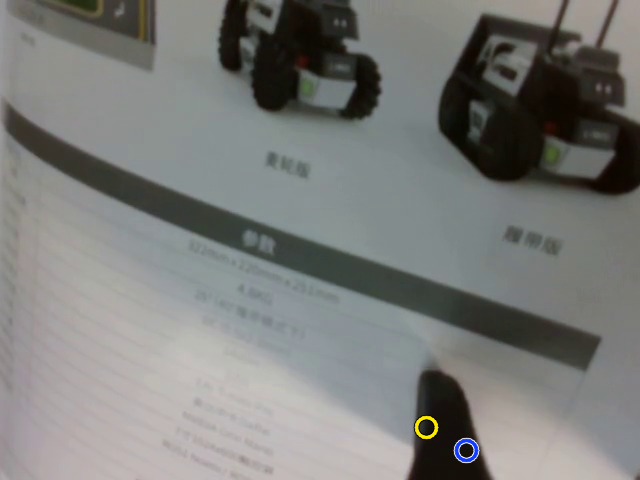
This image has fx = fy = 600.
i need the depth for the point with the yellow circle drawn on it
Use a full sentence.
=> The depth of the point with the yellow circle drawn on it is 93 mm.
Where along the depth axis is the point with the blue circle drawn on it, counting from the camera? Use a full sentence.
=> Along the camera's viewing axis, the point with the blue circle drawn on it is 87 mm out.
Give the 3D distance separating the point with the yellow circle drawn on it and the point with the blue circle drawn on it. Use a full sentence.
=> A straight line from the point with the yellow circle drawn on it to the point with the blue circle drawn on it would be 8 mm long.
